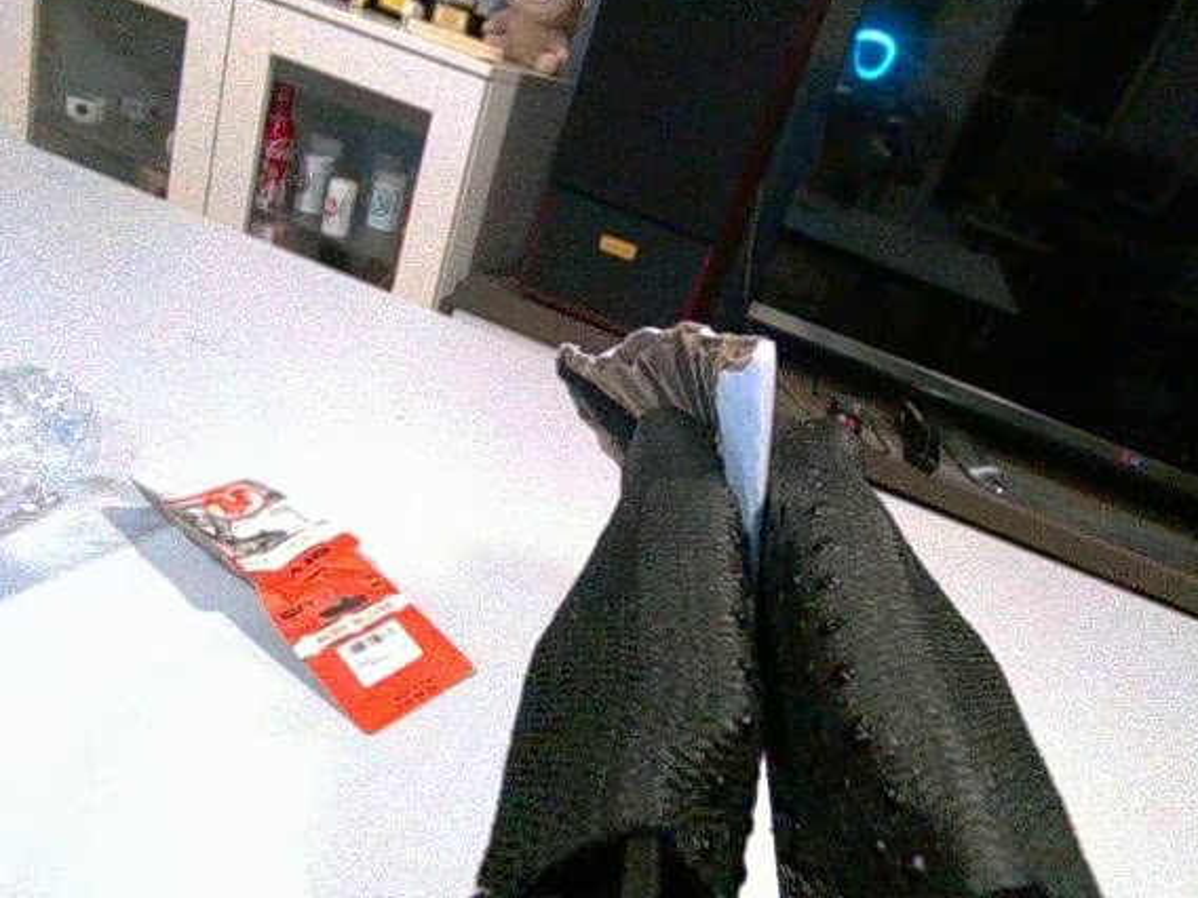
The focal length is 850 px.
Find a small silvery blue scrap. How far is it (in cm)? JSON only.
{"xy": [49, 422], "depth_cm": 31.7}
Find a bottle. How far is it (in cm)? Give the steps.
Pixel: (279, 144)
Endpoints: (270, 208), (287, 85)
Size in the image = sqrt((287 - 270)^2 + (208 - 85)^2) = 124 px
Actual size ≈ 17.2 cm
Depth = focal length * actual size / size in the image = 850 * 17.2 / 124 = 117.9 cm
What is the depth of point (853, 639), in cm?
6.1
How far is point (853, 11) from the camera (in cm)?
109.7
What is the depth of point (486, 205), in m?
1.171
